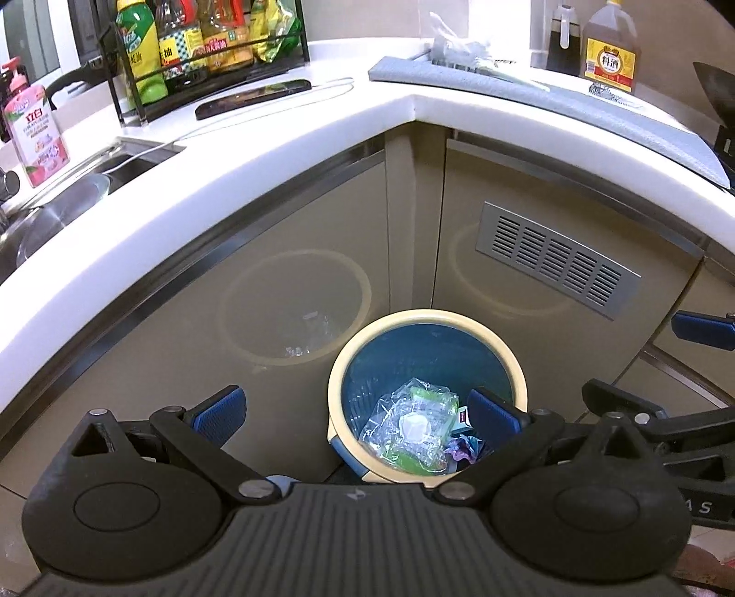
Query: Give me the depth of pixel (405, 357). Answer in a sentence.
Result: Pixel (405, 357) lies at roughly 0.598 m from the camera.
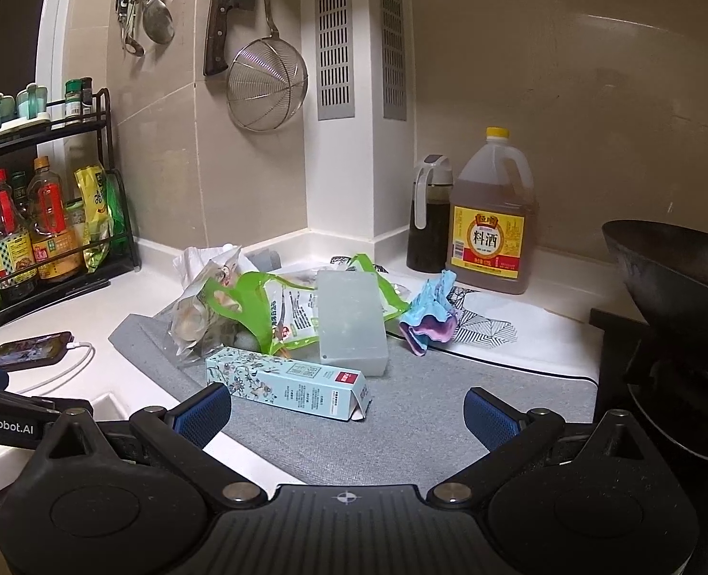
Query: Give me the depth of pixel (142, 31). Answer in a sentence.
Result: Pixel (142, 31) lies at roughly 0.433 m from the camera.
